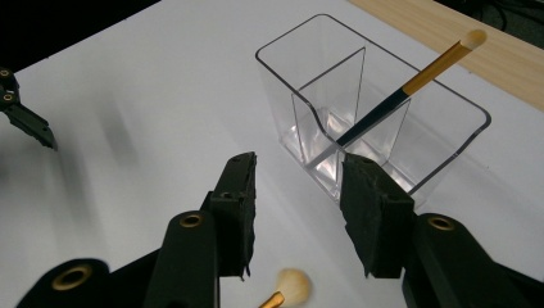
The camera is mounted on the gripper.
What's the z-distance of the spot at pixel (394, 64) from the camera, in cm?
16.8 cm
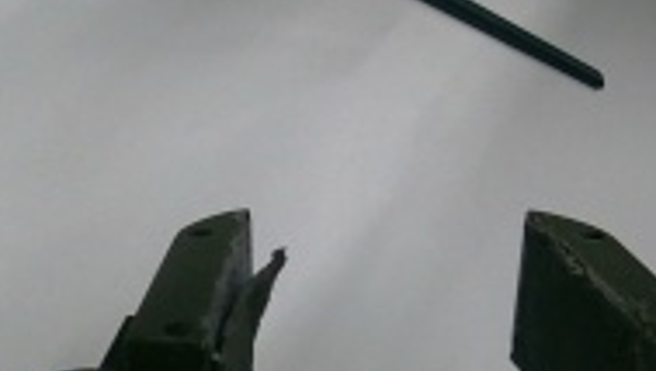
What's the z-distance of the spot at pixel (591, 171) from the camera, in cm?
23.6 cm
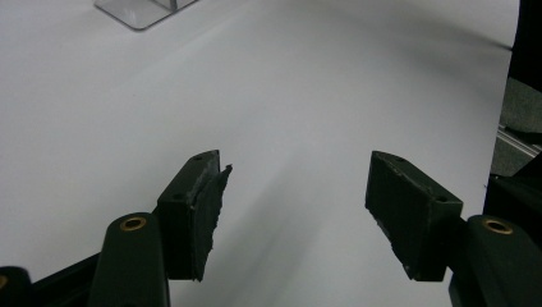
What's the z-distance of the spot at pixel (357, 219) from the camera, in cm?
18.7 cm
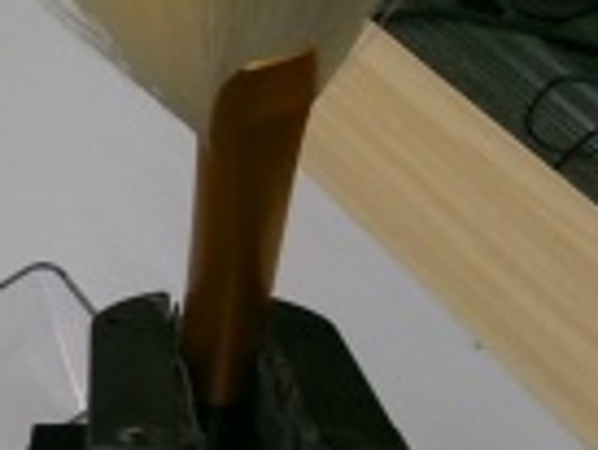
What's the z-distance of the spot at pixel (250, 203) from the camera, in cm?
8.5 cm
